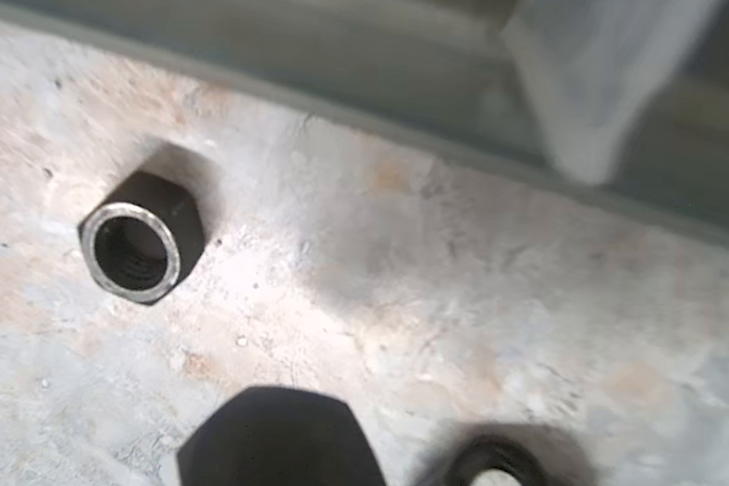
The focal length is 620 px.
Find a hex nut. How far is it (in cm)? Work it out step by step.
Pixel: (143, 236)
Endpoints: (98, 284), (189, 193)
Size in the image = √((189 − 98)² + (284 − 193)²) = 129 px
Actual size ≈ 2.4 cm
Depth = focal length × actual size ÷ size in the image = 620 × 2.4 ÷ 129 = 11.5 cm
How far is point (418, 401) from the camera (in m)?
0.131
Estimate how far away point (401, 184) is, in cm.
11.4
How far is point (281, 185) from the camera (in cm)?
11.9
